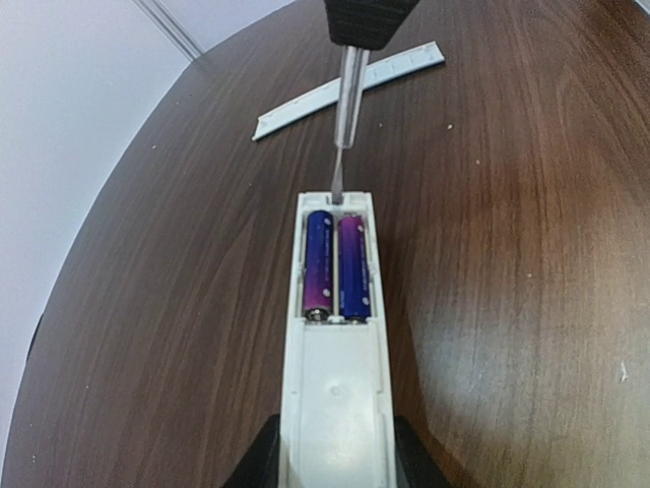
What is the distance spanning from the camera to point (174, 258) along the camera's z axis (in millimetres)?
227

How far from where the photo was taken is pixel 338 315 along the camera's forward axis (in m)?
0.102

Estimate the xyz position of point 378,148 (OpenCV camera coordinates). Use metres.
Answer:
(0.024, -0.056, 0.176)

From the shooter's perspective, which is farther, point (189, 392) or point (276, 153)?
point (276, 153)

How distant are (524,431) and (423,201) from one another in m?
0.100

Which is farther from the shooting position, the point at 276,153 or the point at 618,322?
the point at 276,153

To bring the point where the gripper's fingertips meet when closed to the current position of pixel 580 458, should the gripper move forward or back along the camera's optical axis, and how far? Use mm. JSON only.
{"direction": "back", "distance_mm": 23}

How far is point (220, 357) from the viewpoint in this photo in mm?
159

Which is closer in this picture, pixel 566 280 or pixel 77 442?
pixel 566 280

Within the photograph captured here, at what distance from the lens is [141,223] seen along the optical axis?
0.294 meters

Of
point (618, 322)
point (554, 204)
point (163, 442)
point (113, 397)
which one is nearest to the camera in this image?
point (618, 322)

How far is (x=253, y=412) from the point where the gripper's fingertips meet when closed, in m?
0.056

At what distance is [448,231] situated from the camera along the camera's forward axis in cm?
13.2

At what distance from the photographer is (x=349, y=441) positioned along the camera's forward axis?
0.076m

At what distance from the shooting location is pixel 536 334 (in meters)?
0.096

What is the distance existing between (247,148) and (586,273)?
0.236 metres

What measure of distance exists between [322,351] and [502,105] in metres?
0.147

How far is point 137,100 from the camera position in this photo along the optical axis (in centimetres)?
55.3

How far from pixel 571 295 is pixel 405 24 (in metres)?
0.252

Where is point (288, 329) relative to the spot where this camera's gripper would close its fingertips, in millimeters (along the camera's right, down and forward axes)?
(-14, -31, 4)

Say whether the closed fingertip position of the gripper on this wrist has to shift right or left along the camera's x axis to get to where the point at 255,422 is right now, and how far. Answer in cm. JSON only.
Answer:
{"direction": "left", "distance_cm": 3.4}

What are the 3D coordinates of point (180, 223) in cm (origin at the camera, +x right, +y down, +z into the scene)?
(-11.9, -2.4, 24.8)

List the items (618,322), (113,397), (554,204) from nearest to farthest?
1. (618,322)
2. (554,204)
3. (113,397)

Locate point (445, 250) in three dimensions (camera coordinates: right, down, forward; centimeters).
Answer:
(4.3, -0.1, 12.8)

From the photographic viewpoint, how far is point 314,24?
34.5cm

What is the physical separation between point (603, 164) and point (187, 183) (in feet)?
0.972

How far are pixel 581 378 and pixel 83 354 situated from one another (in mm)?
347
